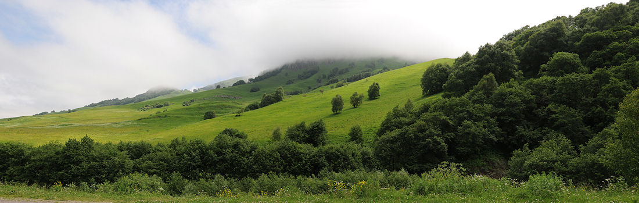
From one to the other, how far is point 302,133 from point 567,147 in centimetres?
4570

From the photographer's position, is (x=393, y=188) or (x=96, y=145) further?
(x=96, y=145)

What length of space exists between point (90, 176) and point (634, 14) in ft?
348

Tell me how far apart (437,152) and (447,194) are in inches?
1072

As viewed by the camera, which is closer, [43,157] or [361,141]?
[43,157]

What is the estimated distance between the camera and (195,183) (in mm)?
30594

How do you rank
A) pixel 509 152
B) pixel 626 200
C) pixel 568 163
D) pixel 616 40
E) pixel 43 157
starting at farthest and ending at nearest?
pixel 616 40 > pixel 509 152 > pixel 43 157 > pixel 568 163 > pixel 626 200

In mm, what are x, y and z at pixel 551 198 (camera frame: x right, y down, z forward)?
(10864, 4514, 11500)

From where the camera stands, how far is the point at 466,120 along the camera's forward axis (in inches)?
1624

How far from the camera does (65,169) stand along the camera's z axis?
3231cm

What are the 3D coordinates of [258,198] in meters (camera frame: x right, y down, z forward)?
(-3.93, 6.28, 15.90)

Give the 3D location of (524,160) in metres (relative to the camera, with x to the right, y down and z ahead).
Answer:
(24.25, 6.95, 29.09)

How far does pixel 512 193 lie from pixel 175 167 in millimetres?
41806

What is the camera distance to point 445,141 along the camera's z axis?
40.1m

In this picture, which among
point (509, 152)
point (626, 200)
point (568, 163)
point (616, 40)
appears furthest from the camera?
point (616, 40)

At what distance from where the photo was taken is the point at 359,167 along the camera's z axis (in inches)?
1604

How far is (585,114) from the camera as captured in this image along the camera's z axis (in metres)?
34.9

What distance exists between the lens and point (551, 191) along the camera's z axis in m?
11.7

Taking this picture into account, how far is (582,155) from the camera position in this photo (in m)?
25.6

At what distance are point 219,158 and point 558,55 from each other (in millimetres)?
66318

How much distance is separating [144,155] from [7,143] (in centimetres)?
1634

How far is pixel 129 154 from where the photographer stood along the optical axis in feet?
144

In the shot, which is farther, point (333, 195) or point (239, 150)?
point (239, 150)
